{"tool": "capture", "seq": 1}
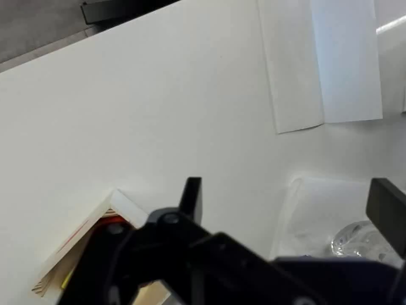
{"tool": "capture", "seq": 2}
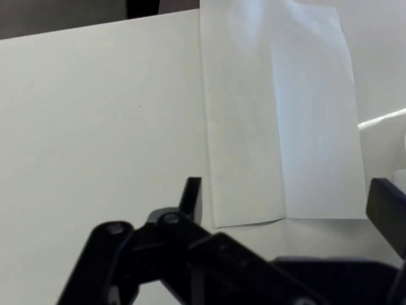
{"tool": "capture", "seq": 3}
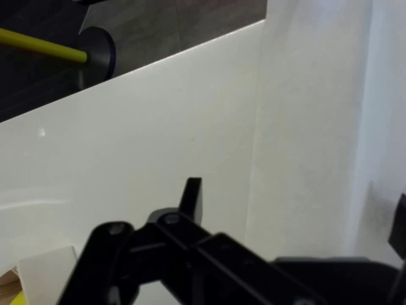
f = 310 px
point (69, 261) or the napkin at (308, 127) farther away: Point (69, 261).
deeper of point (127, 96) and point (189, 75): Point (127, 96).
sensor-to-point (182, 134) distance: 28.7 centimeters.
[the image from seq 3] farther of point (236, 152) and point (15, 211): Point (15, 211).
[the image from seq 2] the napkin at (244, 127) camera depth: 31.3 centimeters.
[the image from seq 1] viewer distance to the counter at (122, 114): 40.5 centimeters.
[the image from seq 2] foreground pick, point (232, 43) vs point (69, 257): Point (69, 257).
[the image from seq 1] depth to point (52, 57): 38.3 centimeters.
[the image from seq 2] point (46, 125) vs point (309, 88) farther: Point (309, 88).
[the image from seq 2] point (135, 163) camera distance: 28.8 centimeters.
